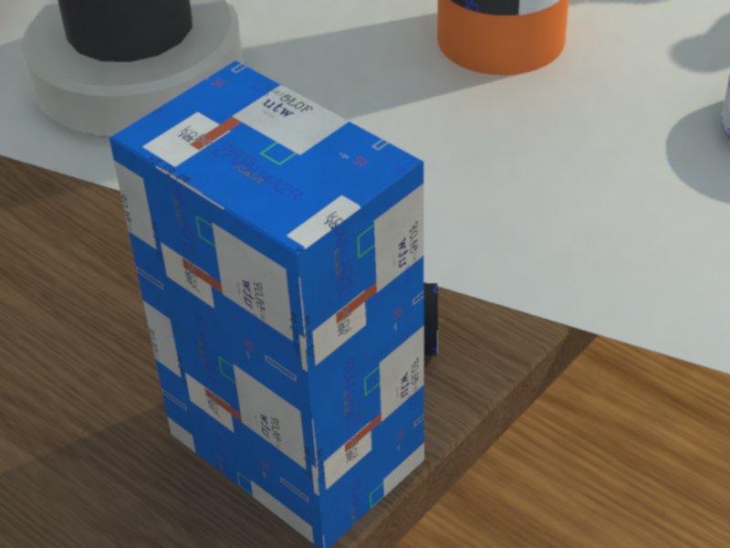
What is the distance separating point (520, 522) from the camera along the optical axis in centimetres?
137.1

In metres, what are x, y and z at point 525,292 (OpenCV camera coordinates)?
(0.077, 0.009, 0.631)

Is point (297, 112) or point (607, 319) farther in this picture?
point (607, 319)

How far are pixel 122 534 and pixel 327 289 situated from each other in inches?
6.53

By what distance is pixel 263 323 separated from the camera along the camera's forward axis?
0.458 metres

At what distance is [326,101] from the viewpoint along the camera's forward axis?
29.38 inches

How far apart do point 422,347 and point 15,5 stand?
0.445 meters

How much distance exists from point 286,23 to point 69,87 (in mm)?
156

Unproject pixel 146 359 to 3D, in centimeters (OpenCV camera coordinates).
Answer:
(-10.1, 3.9, 60.8)

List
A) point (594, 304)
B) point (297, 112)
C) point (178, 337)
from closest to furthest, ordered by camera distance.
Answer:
point (297, 112), point (178, 337), point (594, 304)

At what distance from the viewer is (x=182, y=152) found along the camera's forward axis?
1.491ft

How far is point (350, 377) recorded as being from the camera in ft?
1.572

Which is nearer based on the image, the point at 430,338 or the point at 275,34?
the point at 430,338

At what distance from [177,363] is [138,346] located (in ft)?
0.301

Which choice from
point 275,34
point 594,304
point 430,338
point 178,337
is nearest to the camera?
point 178,337

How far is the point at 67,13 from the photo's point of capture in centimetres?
71.4

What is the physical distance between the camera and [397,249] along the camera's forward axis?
0.462m

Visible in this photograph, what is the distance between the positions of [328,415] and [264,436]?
40 millimetres

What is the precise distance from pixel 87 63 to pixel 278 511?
0.990 ft

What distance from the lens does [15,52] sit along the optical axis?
2.598 feet

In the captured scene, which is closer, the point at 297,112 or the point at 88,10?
the point at 297,112

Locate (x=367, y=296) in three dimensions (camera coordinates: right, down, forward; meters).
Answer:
(0.001, 0.008, 0.461)

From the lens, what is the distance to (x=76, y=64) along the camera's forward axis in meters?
0.720
